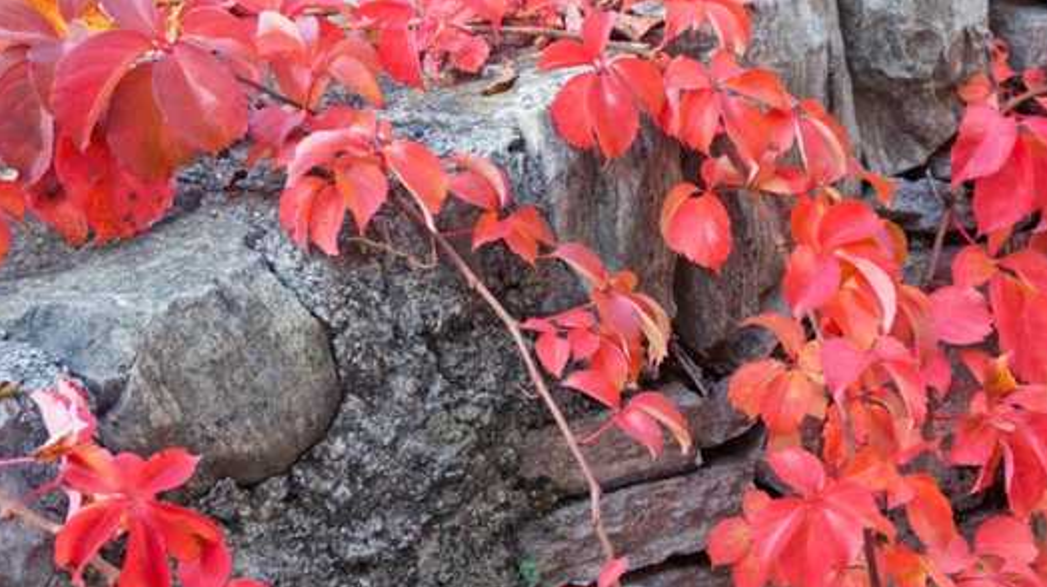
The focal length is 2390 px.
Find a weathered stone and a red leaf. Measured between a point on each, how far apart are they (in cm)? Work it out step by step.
Weathered stone: pixel (184, 346), depth ~ 197.2 cm
Red leaf: pixel (92, 80), depth ~ 185.7 cm
Difference in the image plane ~ 20.4 cm
Depth difference = 197.2 - 185.7 = 11.5 cm
Distance = sqrt(difference in the image plane**2 + depth difference**2) = sqrt(20.4**2 + 11.5**2) = 23.4 cm
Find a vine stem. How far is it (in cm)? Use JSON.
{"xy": [592, 488], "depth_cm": 211.5}
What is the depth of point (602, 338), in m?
2.120
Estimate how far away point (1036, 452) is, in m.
2.306
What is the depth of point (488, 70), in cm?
226.0
